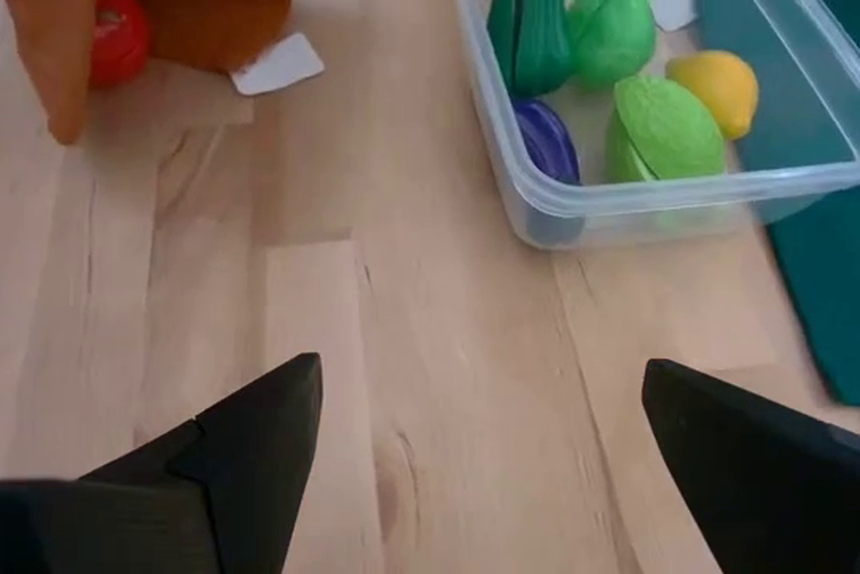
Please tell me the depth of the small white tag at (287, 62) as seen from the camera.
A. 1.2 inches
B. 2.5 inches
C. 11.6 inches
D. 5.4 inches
C.
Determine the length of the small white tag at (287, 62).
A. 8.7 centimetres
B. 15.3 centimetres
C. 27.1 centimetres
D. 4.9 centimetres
D.
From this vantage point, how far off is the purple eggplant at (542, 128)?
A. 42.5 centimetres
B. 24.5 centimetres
B.
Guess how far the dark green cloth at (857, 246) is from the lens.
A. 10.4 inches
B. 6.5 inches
A.
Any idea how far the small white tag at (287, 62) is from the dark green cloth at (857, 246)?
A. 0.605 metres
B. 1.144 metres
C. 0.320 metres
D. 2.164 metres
C.
